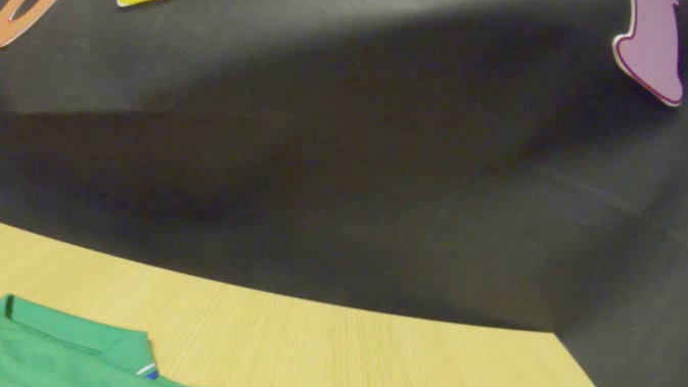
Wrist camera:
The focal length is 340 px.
What's the z-distance of the spot at pixel (406, 252) from the camera? [cm] Round it. Don't use digits.
Thirty-two centimetres
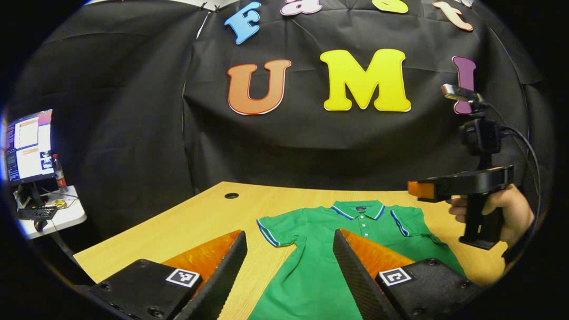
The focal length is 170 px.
What's the z-distance of the spot at pixel (414, 168) from the camera? [cm] Round it. Don't use digits.
Fifty-four centimetres
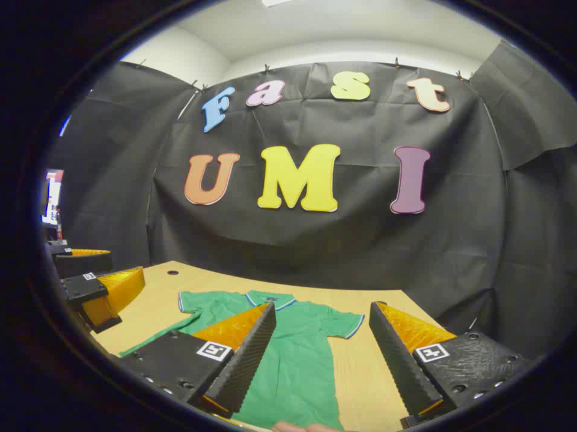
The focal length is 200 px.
What's the z-distance of the spot at pixel (199, 246) from the camera? [cm] Round it. Don't use digits.
Ninety-one centimetres
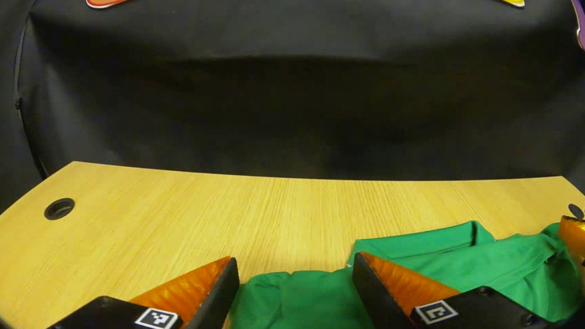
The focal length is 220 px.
What's the z-distance of the spot at pixel (208, 250) from the camera? [cm] Round it. Don't use digits.
Fifteen centimetres
